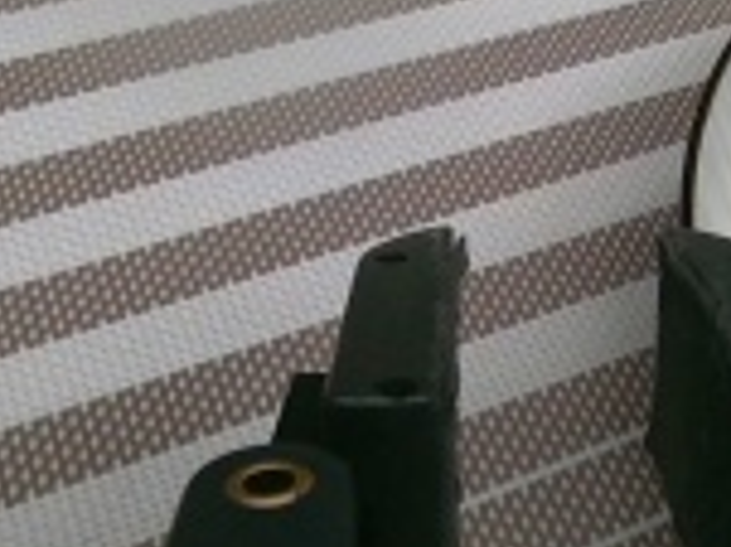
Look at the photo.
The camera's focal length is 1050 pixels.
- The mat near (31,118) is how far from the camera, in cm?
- Maybe 18.0cm.
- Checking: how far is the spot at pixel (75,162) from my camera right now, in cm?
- About 17.6cm.
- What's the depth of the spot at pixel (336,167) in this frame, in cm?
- Roughly 17.8cm from the viewpoint.
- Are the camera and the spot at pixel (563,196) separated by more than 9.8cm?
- yes
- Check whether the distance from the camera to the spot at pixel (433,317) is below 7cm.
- no
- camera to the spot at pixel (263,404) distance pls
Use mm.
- It's about 155mm away.
